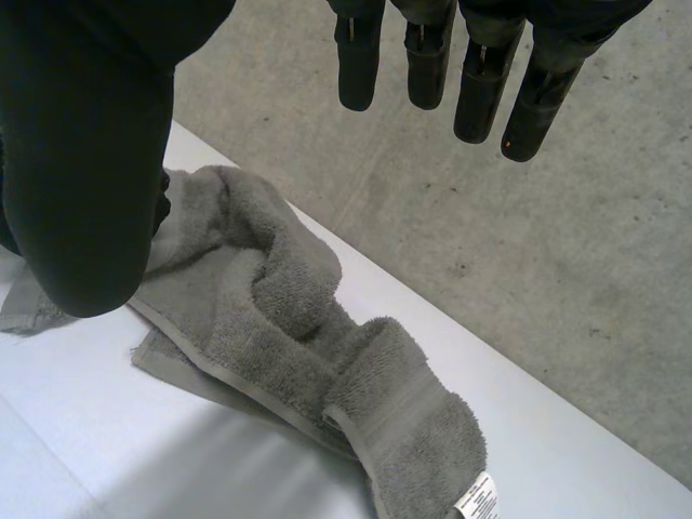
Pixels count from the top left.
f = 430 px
1. Are the camera and the towel near <292, 324> separated by more than 20 cm? (yes/no)
Yes.
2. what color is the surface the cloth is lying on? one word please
white
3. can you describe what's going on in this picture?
a crumpled grey towel with a white tag is lying on a white surface, with a bare grey floor beyond the edge. black robotic fingers reach in from the top, and a rounded dark part covers the upper left.
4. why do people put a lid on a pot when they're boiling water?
a lid keeps the heat in, so the water boils faster.
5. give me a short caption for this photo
robot hand above a crumpled grey towel
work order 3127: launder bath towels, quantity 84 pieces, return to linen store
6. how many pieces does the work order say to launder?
the work order says to launder 84 pieces.
7. Report the depth value at the white label near <481, 500>. [centimetres]
29.9 cm.
